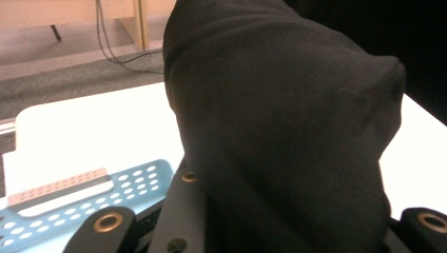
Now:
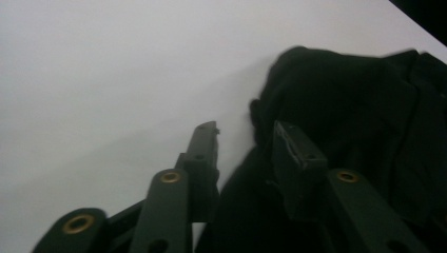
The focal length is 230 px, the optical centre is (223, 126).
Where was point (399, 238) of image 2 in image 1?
on the gripper
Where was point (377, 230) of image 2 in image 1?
on the gripper
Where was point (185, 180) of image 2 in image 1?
on the gripper
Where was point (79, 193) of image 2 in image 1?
out of view
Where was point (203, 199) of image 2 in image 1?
on the gripper
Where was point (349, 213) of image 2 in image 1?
on the gripper
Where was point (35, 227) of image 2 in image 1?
out of view
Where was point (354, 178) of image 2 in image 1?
on the gripper
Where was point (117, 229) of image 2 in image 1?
on the gripper
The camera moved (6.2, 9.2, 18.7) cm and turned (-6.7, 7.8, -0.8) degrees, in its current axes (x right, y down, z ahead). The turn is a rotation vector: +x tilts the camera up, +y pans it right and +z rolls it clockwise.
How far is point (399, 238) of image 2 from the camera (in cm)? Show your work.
Match in image 1: it moves with the camera, so can't triangulate
Depth ≈ 4.9 cm
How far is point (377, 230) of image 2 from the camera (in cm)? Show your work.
Match in image 1: it moves with the camera, so can't triangulate
Depth ≈ 5.1 cm
